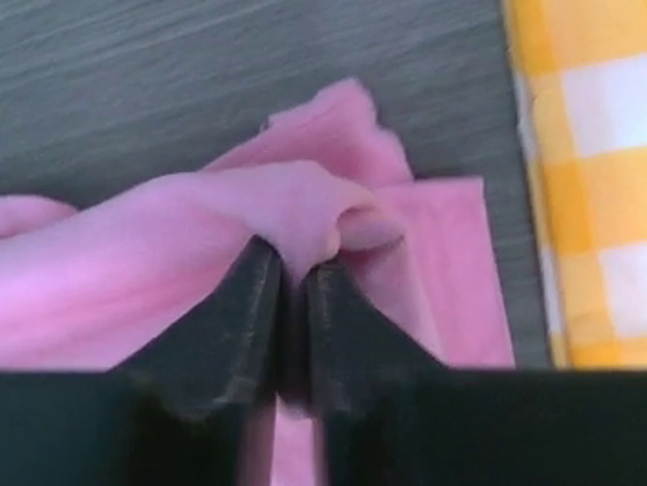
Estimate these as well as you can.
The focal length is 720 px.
Looking through the camera, the spot at pixel <301, 220> is about 14.8 cm away.
Looking through the camera, the spot at pixel <640, 442> is about 3.4 cm away.
Looking through the camera, the spot at pixel <576, 107> is about 19.8 cm away.
Looking through the camera, the spot at pixel <116, 175> is about 24.5 cm away.
Looking through the camera, the spot at pixel <50, 323> is about 18.7 cm away.
